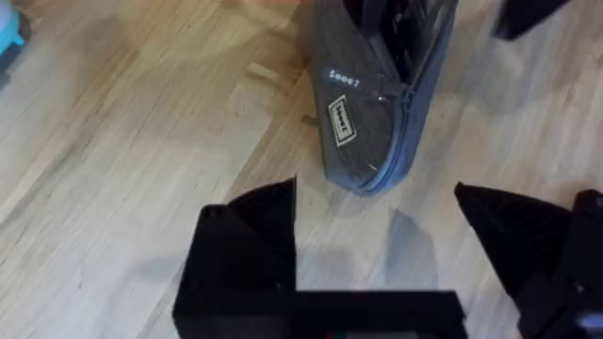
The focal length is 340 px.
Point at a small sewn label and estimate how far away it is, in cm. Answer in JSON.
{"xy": [344, 130], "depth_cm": 27.4}
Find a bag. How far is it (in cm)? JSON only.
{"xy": [399, 41], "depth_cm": 24.5}
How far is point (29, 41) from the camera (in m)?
0.310
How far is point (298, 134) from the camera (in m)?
0.314
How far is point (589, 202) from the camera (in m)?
0.321
